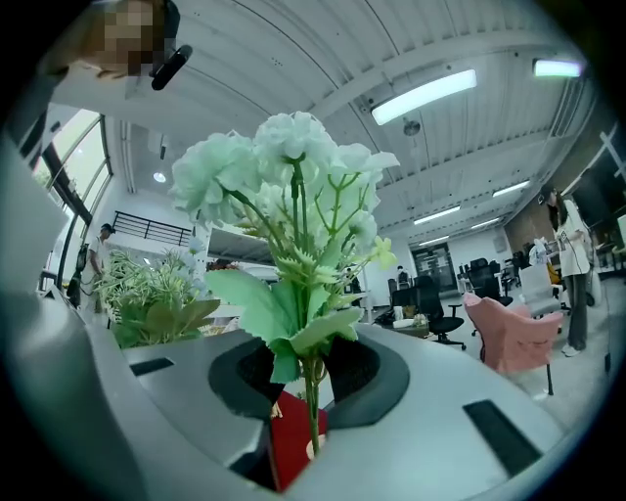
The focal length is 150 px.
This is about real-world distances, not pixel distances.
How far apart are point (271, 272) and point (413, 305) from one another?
2216 millimetres

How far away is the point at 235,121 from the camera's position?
128.9 centimetres

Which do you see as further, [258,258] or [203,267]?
[258,258]

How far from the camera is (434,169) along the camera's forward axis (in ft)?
6.668

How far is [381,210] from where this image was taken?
3409mm

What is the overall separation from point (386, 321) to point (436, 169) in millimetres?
2680

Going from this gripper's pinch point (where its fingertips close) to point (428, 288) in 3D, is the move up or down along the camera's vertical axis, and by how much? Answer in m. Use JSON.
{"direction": "down", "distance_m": 0.599}

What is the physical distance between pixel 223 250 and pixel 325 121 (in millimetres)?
1765

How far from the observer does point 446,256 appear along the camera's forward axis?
407.1cm

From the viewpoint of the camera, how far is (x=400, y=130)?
149.7cm

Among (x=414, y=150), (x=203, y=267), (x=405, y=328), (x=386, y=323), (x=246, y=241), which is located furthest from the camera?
(x=414, y=150)

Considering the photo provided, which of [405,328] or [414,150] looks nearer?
[405,328]

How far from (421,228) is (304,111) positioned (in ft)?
14.565

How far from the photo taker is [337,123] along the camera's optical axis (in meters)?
1.465

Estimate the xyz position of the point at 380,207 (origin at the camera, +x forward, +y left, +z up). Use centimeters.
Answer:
(328.3, -160.5, 92.6)

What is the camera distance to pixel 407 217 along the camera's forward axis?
3.809 meters

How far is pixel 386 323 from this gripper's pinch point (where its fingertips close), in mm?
1747

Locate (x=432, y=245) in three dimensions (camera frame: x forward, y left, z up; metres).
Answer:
(4.375, -4.188, 0.061)

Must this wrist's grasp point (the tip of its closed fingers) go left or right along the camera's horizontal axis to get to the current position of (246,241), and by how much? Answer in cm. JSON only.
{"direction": "left", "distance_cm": 42.0}

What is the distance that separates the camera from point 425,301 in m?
1.878

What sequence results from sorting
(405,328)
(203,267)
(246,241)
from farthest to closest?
1. (405,328)
2. (246,241)
3. (203,267)

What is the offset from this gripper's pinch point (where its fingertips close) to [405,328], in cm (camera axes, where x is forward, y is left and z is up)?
(102.1, -84.9, -69.3)

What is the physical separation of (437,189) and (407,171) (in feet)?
3.783

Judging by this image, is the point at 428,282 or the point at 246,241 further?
the point at 428,282

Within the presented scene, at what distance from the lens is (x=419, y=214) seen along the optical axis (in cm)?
367.5

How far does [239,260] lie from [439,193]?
4.138 metres

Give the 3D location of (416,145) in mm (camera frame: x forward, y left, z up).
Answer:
(1676, -1522, 1507)
